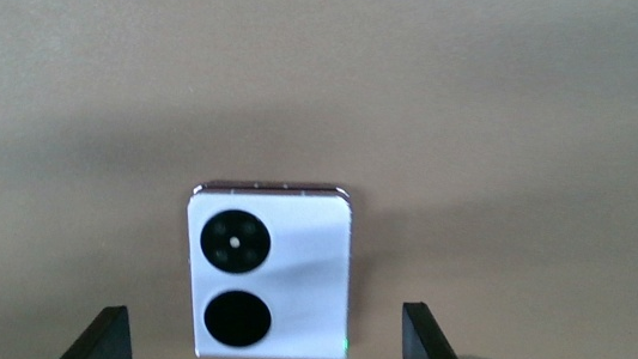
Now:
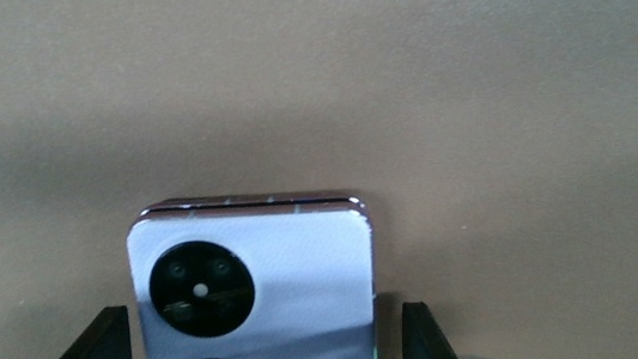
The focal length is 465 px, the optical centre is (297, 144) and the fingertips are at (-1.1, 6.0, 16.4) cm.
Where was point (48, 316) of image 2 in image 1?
[103, 256]
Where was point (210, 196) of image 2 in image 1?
[243, 180]
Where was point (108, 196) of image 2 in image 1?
[156, 171]
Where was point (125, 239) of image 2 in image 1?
[180, 203]
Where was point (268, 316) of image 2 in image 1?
[278, 263]
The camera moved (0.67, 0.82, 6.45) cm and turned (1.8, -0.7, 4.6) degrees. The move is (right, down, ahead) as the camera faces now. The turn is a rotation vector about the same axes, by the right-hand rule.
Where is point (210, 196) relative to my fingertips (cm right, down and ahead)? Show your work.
In image 1: (243, 180)
Lens distortion: small
Corrected for the turn = (243, 180) rotated by (-1.8, 0.7, -4.6) degrees = (252, 199)
Parallax in x = 252 - 210 = 42 px
Pixels from centre = 252 - 297 = -45 px
Depth = (focal length * move right - pixels from centre * move ahead) / parallax = (465 * 0.67 - (-45) * 6.45) / 42 = (311.55 - (-290.25)) / 42 = 601.8 / 42 = 14.3 cm
Right of the camera = (x - centre x) * depth / focal length = (210 - 297) * 14.3 / 465 = -2.7 cm
Down from the camera = (y - centre y) * depth / focal length = (196 - 144) * 14.3 / 465 = 1.6 cm
Offset = (right, down, depth) - fingertips = (-2.7, 1.6, 14.3) - (-1.1, 6.0, 16.4) = (-1.6, -4.4, -2.1) cm
Between the fingers? no
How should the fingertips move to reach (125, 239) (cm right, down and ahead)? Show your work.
In image 1: (180, 203)
Lens distortion: small
Corrected for the turn = (180, 203) rotated by (-1.8, 0.7, -4.6) degrees = (191, 227)
Parallax in x = 191 - 125 = 66 px
Pixels from centre = 191 - 297 = -106 px
Depth = (focal length * move right - pixels from centre * move ahead) / parallax = (465 * 0.67 - (-106) * 6.45) / 66 = (311.55 - (-683.7)) / 66 = 995.25 / 66 = 15.1 cm
Right of the camera = (x - centre x) * depth / focal length = (125 - 297) * 15.1 / 465 = -5.6 cm
Down from the camera = (y - centre y) * depth / focal length = (239 - 144) * 15.1 / 465 = 3.1 cm
Offset = (right, down, depth) - fingertips = (-5.6, 3.1, 15.1) - (-1.1, 6.0, 16.4) = (-4.5, -2.9, -1.3) cm
Between the fingers? no
